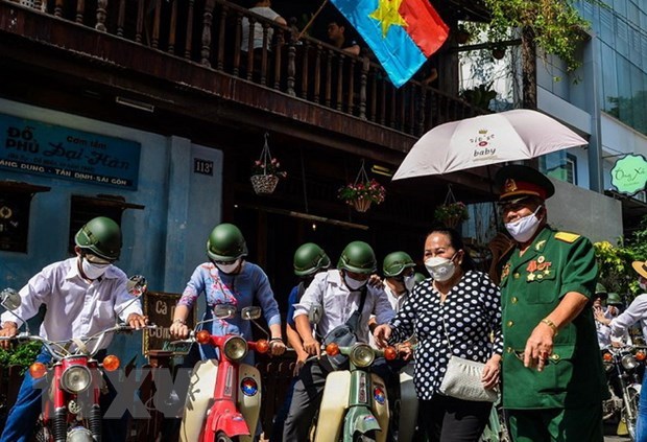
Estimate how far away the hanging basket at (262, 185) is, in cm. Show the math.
Opposite edges: (250, 180), (279, 180)
Actual size ~ 39.1 cm
Size in the image = 279 - 250 = 29 px
Focal length ~ 670 px
Distance = focal length * actual size / size in the image = 670 * 39.1 / 29 = 903.3 cm
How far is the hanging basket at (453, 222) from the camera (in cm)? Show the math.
Opposite edges: (444, 221), (462, 224)
Actual size ~ 31.4 cm
Size in the image = sqrt((462 - 444)**2 + (224 - 221)**2) = 18 px
Distance = focal length * actual size / size in the image = 670 * 31.4 / 18 = 1168.8 cm
